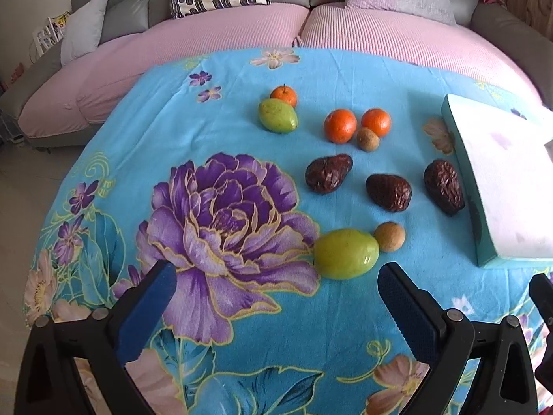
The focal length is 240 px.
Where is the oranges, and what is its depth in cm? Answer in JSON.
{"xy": [340, 126], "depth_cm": 25.0}
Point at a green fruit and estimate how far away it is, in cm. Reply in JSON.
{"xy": [346, 254], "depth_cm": 16.5}
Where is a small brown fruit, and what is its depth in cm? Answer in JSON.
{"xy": [389, 237], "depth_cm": 18.0}
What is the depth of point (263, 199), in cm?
22.9
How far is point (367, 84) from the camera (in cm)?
32.6
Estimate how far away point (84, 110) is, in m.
0.64
